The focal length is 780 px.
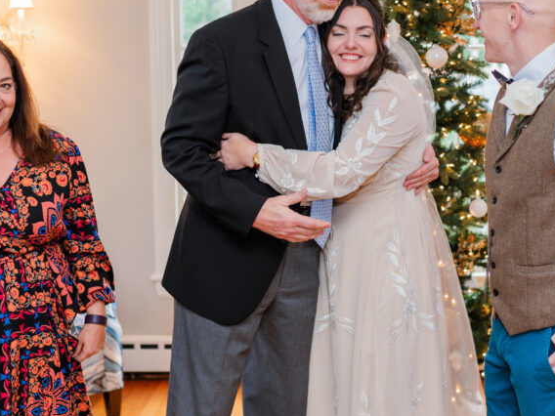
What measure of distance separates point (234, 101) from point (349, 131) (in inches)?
13.5

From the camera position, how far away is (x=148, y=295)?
17.2 ft

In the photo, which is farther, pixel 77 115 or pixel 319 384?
pixel 77 115

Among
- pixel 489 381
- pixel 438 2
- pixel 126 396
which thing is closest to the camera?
pixel 489 381

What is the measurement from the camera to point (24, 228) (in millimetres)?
2282

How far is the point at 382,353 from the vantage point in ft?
7.59

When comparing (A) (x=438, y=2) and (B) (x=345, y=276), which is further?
(A) (x=438, y=2)

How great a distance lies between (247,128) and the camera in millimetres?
2275

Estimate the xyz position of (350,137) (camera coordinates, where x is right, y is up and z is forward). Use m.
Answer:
(0.21, 0.20, 2.21)

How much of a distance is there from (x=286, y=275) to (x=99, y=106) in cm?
313

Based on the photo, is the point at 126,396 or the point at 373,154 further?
the point at 126,396

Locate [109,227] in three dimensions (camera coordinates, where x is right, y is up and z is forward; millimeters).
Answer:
(-1084, -120, 5249)

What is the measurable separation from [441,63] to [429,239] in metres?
1.57

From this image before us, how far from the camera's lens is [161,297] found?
5208 millimetres

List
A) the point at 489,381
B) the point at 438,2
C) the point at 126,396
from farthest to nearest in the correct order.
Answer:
the point at 126,396, the point at 438,2, the point at 489,381

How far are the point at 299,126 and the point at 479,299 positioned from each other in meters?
2.22

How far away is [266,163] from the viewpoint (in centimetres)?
221

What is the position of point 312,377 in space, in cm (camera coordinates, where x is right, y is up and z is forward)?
(11, -52, 241)

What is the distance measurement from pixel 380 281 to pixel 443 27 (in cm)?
203

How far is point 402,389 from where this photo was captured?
2323 mm

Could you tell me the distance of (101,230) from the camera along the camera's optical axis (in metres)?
5.29

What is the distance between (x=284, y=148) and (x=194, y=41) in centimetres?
40

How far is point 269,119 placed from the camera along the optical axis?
2.26 m
